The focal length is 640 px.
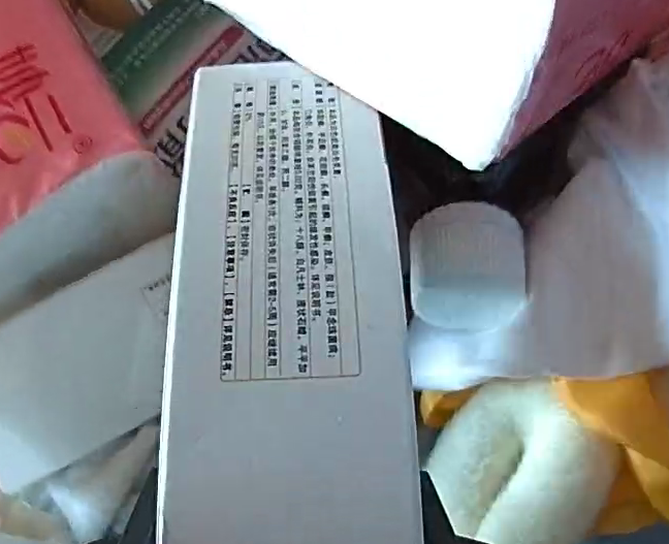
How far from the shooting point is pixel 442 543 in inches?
3.74

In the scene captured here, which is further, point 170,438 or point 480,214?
point 480,214

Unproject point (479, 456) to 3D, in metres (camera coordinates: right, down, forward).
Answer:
(0.033, 0.041, 0.138)

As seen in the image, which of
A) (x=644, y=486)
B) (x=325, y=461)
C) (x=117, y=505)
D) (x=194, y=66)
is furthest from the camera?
(x=194, y=66)

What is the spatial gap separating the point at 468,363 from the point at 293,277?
4.2 centimetres

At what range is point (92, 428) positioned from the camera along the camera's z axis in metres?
0.141

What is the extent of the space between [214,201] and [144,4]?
0.450 feet

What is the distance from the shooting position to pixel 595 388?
12.1 centimetres

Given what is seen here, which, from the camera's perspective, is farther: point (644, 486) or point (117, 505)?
point (117, 505)

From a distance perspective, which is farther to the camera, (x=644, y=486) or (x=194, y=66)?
(x=194, y=66)

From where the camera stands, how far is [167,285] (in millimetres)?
153

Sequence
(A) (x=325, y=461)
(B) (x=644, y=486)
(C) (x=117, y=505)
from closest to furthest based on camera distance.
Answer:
(A) (x=325, y=461) → (B) (x=644, y=486) → (C) (x=117, y=505)

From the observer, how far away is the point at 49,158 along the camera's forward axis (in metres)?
0.133

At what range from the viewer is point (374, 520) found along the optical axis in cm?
9.7

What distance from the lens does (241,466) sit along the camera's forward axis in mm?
101

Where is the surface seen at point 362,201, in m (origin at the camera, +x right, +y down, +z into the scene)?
(0.006, -0.014, 0.131)

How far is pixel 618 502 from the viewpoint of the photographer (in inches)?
5.11

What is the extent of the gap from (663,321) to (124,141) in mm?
122

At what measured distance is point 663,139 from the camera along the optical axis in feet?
0.407

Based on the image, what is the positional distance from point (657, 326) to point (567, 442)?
0.102 ft

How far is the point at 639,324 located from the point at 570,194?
0.031 metres

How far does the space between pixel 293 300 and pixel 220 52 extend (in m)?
0.118

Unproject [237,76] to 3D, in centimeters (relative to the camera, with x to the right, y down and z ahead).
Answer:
(-2.2, -4.6, 14.5)
